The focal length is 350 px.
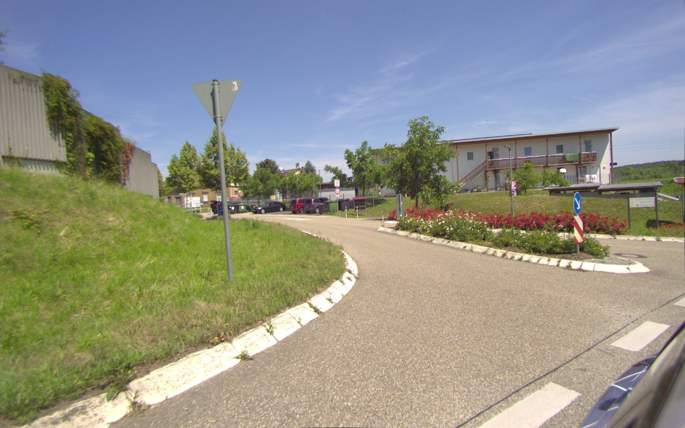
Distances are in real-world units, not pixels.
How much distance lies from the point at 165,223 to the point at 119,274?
7015 millimetres

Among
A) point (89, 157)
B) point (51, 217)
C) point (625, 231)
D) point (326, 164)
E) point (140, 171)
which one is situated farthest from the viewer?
point (326, 164)

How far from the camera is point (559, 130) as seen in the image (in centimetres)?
4343

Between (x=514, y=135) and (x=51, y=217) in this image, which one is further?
(x=514, y=135)

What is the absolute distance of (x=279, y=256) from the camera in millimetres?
7873

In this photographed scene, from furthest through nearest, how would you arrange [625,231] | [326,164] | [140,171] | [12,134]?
[326,164] → [140,171] → [625,231] → [12,134]

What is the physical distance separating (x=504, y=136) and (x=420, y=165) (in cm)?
2431

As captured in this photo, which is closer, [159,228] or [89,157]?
[159,228]

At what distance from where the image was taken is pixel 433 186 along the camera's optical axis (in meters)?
26.3

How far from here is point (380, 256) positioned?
10067mm

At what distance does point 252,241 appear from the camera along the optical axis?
40.6ft

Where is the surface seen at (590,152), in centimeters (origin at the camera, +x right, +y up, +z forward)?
(3150, 686, 4418)

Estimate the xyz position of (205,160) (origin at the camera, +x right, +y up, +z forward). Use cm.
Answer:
(-1104, 397, 2955)

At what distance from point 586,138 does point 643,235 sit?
3477 centimetres

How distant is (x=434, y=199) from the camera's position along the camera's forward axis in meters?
24.9

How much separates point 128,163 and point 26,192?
10.3 m

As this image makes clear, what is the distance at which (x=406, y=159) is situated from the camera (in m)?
28.6

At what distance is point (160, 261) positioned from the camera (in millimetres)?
7440

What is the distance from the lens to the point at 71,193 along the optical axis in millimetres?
10051

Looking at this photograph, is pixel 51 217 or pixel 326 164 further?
pixel 326 164

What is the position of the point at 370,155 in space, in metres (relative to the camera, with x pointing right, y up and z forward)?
(3.37, 5.51, 37.26)

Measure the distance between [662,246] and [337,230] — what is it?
13196mm

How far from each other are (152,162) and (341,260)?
19.5m
